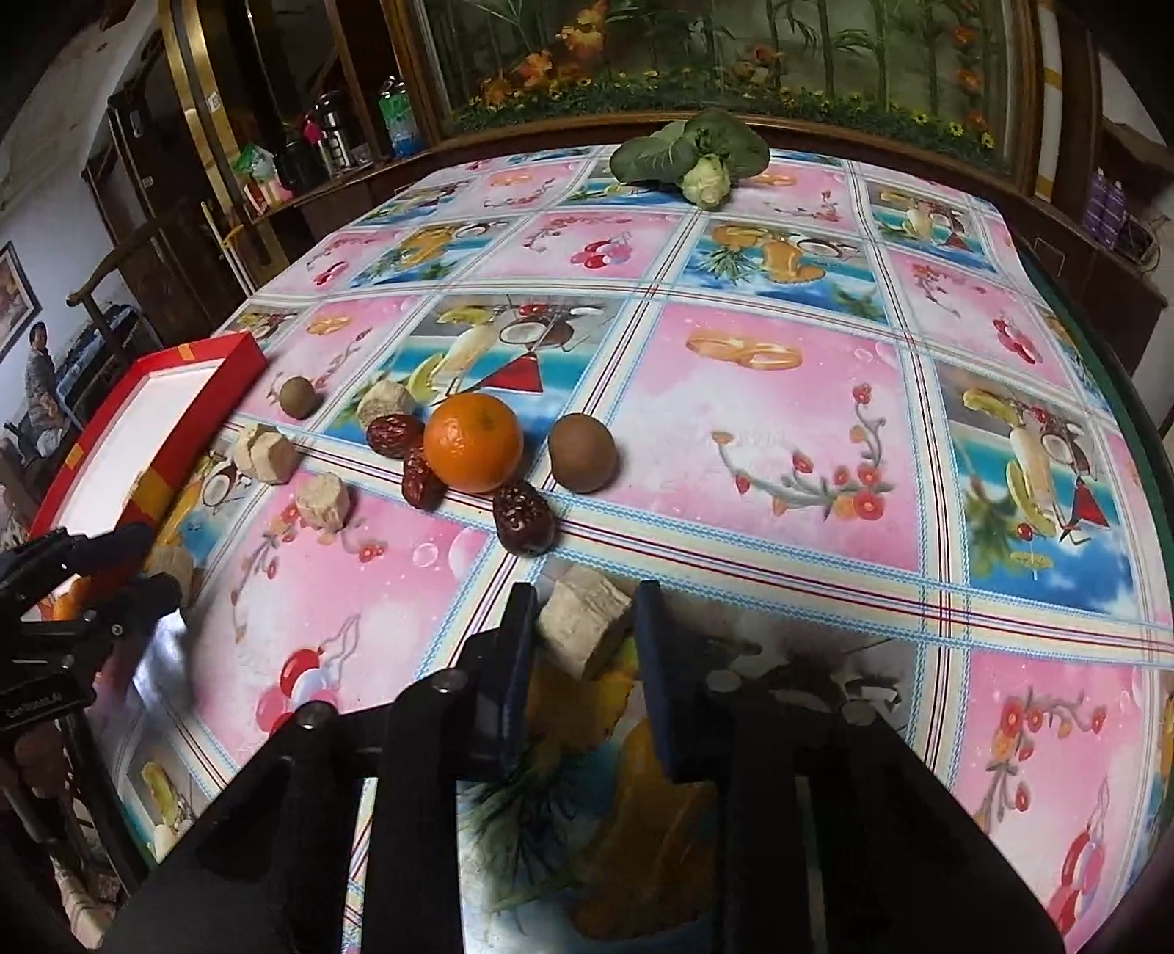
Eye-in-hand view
Operator: Tell me the distance from the viewpoint to the red dates. [millimeters] A rough figure will do. Just the number.
Robot: 135
Operator: will need to grip the red dates, how wide is it
[millimeters] A rough figure will do. Just the number.
Robot: 19
Operator: Looking at this photo, is the patterned tablecloth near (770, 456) or the leafy green vegetable farther from where the picture was taken?
Robot: leafy green vegetable
Operator: How broad is the brown kiwi in millimeters? A rough figure will do. Just the number.
Robot: 22
